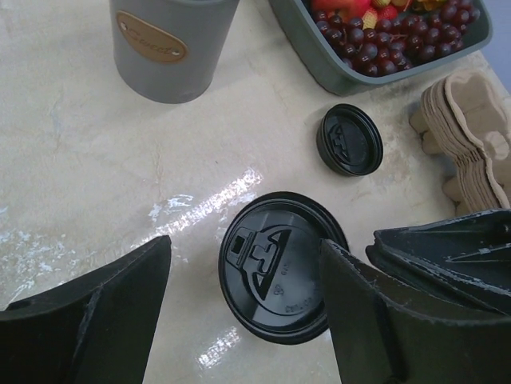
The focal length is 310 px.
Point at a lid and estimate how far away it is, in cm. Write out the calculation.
Position in the image: (268, 263)
Opposite edges: (261, 337), (297, 194)
Size in the image = √((297 - 261)² + (337 - 194)²) = 147 px
Actual size ≈ 9.5 cm
Distance from the camera = focal length · actual size / size in the image = 310 · 9.5 / 147 = 20.0 cm
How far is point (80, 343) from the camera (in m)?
0.07
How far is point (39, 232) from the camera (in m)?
0.26
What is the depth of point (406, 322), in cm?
6.4
